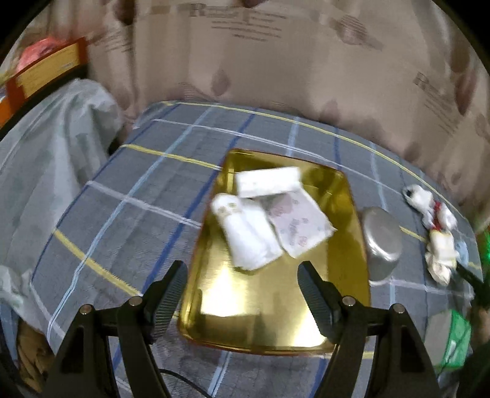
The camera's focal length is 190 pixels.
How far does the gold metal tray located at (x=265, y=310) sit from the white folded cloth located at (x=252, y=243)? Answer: 7.4 cm
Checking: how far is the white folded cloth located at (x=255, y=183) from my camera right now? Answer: 19.2 cm
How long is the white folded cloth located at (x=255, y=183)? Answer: 6.9 cm
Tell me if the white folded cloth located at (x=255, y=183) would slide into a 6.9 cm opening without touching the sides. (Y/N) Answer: Y
